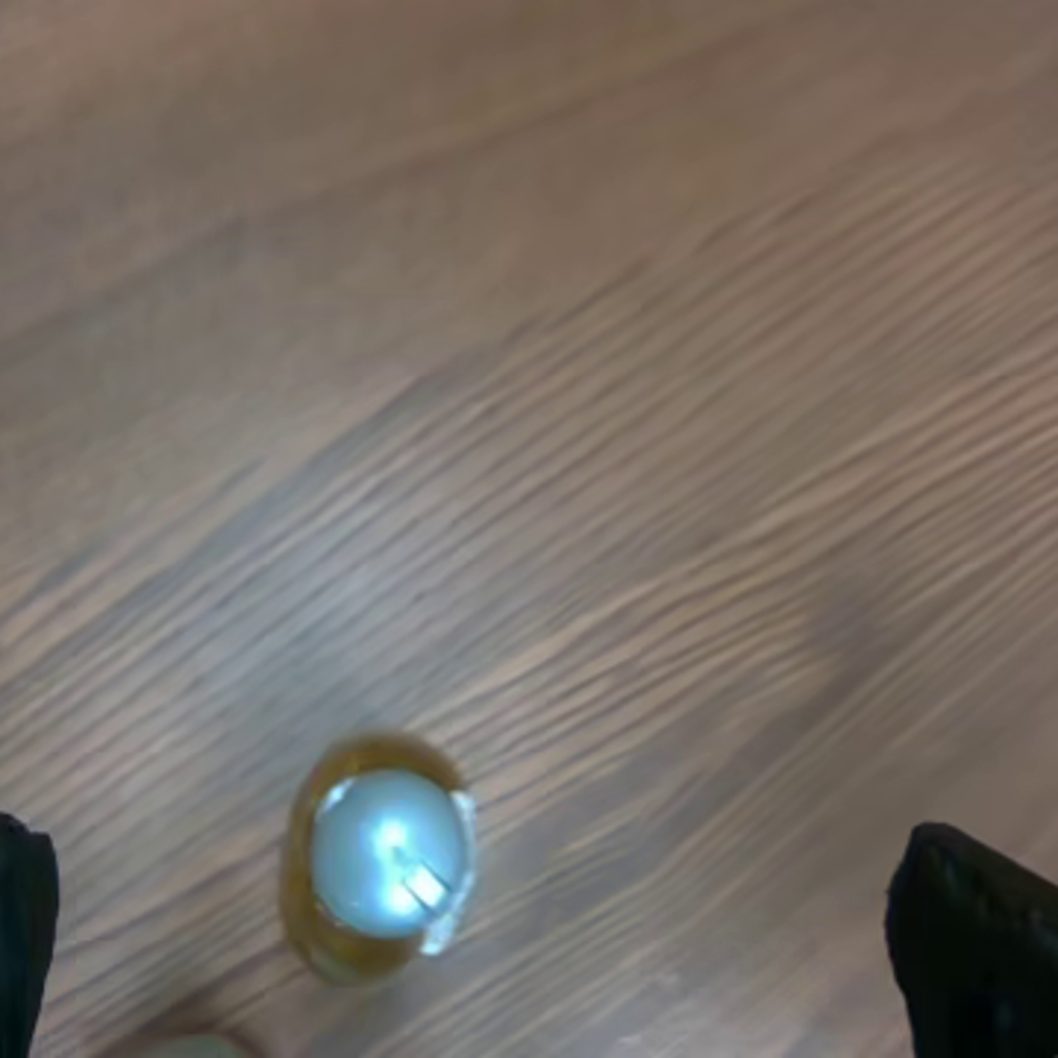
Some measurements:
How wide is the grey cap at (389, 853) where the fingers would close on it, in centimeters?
It measures about 3.1 centimeters.
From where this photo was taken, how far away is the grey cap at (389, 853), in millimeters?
The grey cap at (389, 853) sits about 181 millimeters away.
